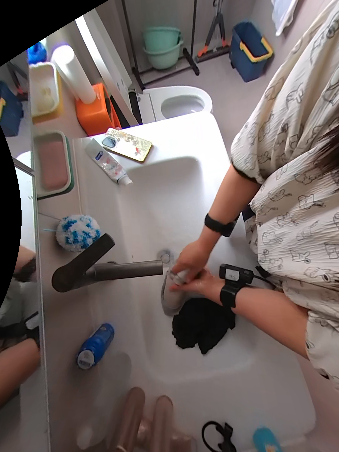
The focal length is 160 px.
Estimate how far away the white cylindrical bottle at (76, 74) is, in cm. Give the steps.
Opposite edges: (57, 47), (88, 104)
Physical size parallel to the image plane ≈ 22.1 cm
Size in pixels = √((88 − 57)² + (104 − 47)²) = 65 px
Distance from the camera = focal length × physical size / size in pixels = 160 × 22.1 / 65 = 54.4 cm
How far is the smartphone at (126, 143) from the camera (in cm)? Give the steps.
Opposite edges: (104, 136), (148, 154)
Physical size parallel to the image plane ≈ 15.3 cm
Size in pixels = √((148 − 104)² + (154 − 136)²) = 48 px
Distance from the camera = focal length × physical size / size in pixels = 160 × 15.3 / 48 = 51.0 cm
